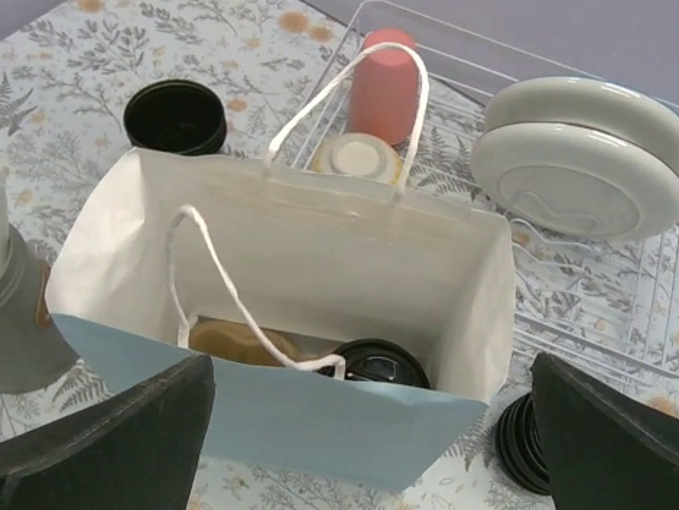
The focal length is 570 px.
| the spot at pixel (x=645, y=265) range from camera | 61.9 centimetres |
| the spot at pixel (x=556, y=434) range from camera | 12.3 centimetres |
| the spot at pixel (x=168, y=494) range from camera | 11.6 centimetres |
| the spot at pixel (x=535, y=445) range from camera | 44.3 centimetres |
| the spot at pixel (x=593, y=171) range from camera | 46.0 centimetres |
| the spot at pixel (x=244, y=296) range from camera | 44.1 centimetres |
